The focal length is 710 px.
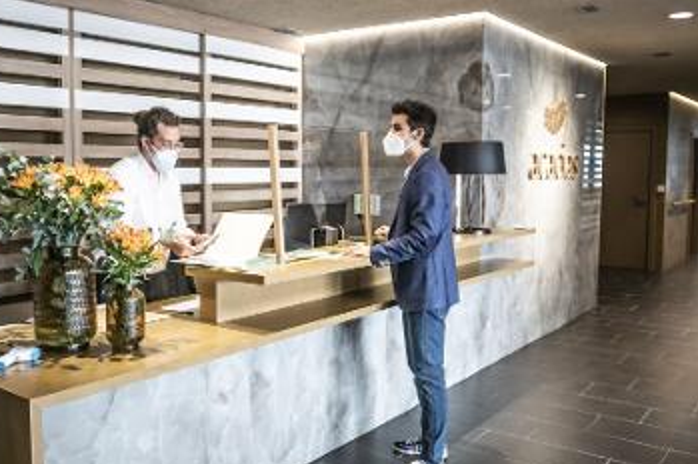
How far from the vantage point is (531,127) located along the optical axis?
6.95 metres

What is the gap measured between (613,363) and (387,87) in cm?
309

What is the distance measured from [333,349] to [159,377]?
4.59ft

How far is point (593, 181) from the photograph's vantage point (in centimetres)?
874

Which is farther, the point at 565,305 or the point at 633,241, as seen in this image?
the point at 633,241

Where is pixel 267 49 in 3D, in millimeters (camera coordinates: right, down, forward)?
(-783, -1729, 6646)

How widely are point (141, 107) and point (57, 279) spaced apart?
2.95 metres

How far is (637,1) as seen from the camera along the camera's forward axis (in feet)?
18.3

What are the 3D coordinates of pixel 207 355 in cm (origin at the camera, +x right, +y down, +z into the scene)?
(-58, 49, 283)

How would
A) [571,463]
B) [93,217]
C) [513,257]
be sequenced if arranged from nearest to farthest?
[93,217] → [571,463] → [513,257]

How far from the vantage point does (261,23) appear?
20.8 ft

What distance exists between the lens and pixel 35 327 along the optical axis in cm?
272

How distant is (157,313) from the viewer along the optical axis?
3499mm

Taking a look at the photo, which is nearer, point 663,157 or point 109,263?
point 109,263

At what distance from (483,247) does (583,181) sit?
9.00 ft

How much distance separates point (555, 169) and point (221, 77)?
3568 mm

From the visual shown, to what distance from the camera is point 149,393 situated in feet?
9.46

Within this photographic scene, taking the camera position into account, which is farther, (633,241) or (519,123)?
(633,241)

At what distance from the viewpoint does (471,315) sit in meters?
5.68

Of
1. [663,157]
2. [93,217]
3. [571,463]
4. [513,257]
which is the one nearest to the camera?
[93,217]

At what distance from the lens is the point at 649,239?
39.7ft

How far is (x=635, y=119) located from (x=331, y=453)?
32.8ft

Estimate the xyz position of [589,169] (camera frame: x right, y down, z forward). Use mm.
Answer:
(2750, -735, 8589)
